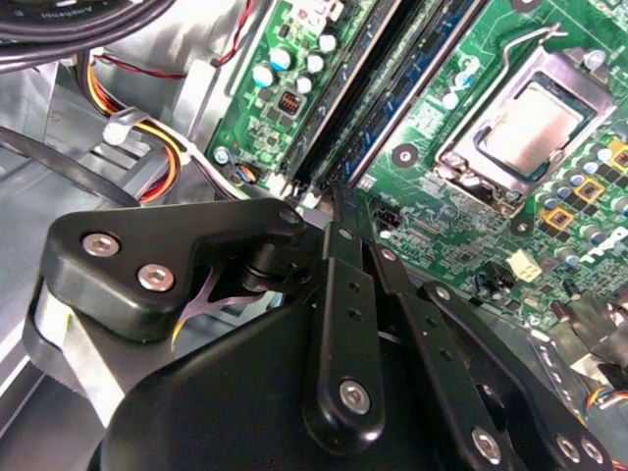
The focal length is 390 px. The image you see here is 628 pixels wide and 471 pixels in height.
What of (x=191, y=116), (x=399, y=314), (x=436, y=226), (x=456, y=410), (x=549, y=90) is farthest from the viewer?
(x=436, y=226)

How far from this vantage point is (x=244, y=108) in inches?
6.78

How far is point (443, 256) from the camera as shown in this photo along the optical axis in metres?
0.21

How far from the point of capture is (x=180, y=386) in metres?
0.06

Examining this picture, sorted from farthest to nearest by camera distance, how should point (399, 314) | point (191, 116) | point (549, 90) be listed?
point (191, 116), point (549, 90), point (399, 314)

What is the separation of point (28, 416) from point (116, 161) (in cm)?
11.9

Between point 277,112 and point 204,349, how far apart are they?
4.92 inches

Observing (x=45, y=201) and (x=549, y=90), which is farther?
(x=549, y=90)

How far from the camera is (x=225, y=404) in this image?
61 millimetres

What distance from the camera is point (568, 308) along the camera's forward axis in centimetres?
22.4

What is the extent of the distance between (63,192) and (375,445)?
11.5 cm

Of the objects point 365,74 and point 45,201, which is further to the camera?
point 365,74

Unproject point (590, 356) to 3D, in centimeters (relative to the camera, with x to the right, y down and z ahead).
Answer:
(15.2, 6.8, 21.1)

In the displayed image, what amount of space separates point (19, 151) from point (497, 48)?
0.579 ft

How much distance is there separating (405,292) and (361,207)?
6.0 cm

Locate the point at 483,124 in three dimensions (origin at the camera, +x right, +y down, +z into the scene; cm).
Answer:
(7.4, -4.7, 16.7)

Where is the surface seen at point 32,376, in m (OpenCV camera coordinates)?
(-0.106, 0.055, 0.145)

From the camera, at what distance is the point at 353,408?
0.206ft

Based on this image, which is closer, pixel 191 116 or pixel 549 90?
pixel 549 90

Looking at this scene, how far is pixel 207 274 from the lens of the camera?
10.1 cm

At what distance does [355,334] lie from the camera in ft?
0.26

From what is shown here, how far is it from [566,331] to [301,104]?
202 mm

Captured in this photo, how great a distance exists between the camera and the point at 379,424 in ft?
0.21
